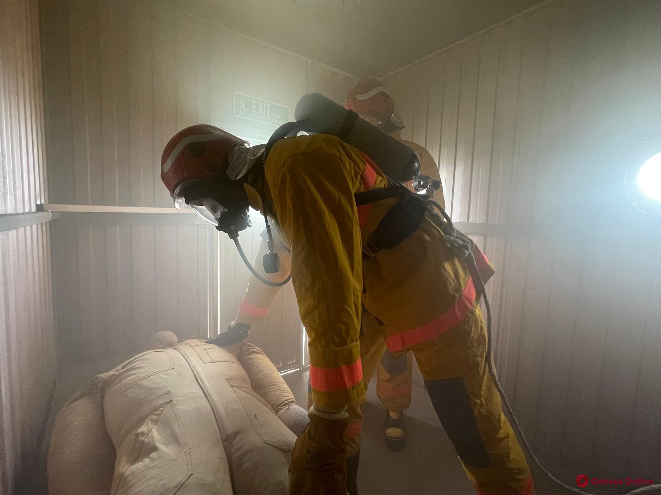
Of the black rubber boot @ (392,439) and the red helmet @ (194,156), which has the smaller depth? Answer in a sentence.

Depth-wise, of the black rubber boot @ (392,439) and the red helmet @ (194,156), the nearer is the red helmet.

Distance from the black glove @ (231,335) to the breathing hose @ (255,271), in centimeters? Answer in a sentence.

Measured point to point, the breathing hose @ (255,271) and the black glove @ (231,335) are 45.6 cm apart.

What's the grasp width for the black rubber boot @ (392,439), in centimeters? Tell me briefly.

Width-wise, the black rubber boot @ (392,439) comes in at 9.7 cm.

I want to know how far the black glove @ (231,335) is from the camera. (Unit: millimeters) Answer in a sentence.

In camera coordinates, the black glove @ (231,335) has a depth of 1587 mm.

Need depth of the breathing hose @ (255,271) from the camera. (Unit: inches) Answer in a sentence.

The camera is separated from the breathing hose @ (255,271) by 50.7 in.

